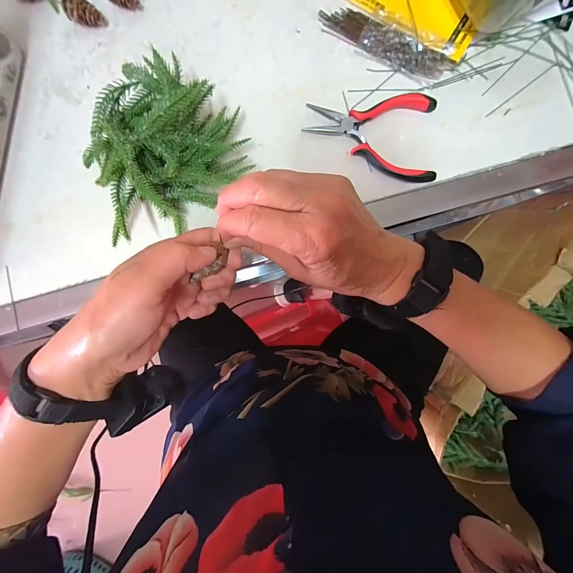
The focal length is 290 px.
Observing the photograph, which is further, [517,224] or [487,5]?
[517,224]

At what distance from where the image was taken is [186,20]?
29.5 centimetres

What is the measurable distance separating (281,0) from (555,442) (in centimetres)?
46.4

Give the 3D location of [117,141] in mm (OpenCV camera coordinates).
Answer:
(-148, -127, 250)

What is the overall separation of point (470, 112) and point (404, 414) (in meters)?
0.337

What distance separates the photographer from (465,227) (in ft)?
2.543

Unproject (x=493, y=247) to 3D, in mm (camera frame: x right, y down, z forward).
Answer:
(497, -94, 686)

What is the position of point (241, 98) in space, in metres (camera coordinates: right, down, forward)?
(-0.047, -0.194, 0.295)

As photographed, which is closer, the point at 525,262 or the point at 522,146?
the point at 522,146

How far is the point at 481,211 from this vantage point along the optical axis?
1.691 ft

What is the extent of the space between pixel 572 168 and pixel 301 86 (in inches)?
11.45

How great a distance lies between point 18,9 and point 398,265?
459mm

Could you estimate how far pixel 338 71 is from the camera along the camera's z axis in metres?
0.296

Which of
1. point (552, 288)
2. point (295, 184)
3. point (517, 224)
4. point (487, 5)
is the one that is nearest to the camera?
point (295, 184)

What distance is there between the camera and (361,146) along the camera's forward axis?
0.287 metres

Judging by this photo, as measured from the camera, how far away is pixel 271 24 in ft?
0.969

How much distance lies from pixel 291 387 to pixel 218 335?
222 millimetres

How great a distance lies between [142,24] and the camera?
295 mm

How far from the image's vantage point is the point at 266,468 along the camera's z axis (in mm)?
259

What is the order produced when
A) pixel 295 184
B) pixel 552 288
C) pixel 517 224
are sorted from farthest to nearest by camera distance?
1. pixel 517 224
2. pixel 552 288
3. pixel 295 184

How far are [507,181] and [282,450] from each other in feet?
1.142

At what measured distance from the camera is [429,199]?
298 millimetres

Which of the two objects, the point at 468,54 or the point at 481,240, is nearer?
the point at 468,54
